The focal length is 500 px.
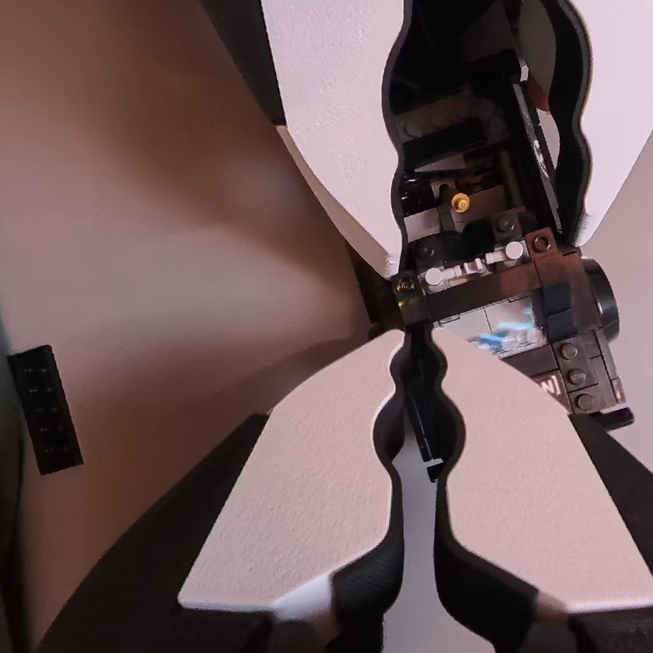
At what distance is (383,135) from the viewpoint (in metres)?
0.112

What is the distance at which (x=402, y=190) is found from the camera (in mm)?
161

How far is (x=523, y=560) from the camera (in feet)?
0.204

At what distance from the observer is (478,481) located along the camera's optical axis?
2.98 inches

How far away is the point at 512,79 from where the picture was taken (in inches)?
5.84

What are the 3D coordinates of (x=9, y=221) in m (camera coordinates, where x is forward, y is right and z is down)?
(0.228, -0.120, -0.039)

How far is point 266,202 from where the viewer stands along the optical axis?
0.653 feet

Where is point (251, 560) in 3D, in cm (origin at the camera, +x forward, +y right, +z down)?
(7.0, -1.0, 3.3)

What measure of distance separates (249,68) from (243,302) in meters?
0.103

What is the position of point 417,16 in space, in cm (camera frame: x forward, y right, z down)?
(15.6, 2.9, -9.3)

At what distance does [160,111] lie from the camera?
0.701 ft

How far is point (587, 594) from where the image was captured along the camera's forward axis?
5.6 centimetres

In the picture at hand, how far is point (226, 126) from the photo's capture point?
0.675ft
